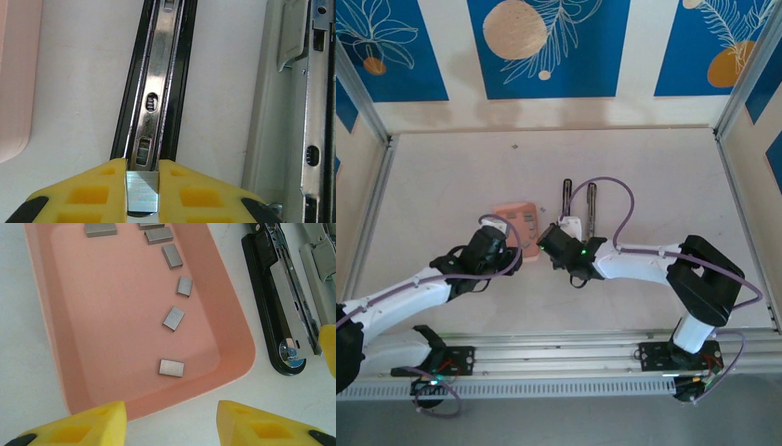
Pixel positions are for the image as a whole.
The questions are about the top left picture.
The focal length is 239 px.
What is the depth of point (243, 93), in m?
0.139
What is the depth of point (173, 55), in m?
0.118
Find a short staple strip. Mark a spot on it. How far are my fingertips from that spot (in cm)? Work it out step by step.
Where the fingertips would meet: at (144, 172), depth ≈ 9.4 cm
Short staple strip: at (142, 193), depth ≈ 9.4 cm
Ahead = object depth - fingertip depth = 9.4 - 9.4 = 0.0 cm
Right of the fingertips ≈ -0.1 cm
Down from the fingertips ≈ 0.8 cm
Straight-line distance = sqrt(ahead^2 + right^2 + down^2) = sqrt(0.0^2 + (-0.1)^2 + 0.8^2) = 0.8 cm
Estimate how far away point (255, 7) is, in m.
0.148
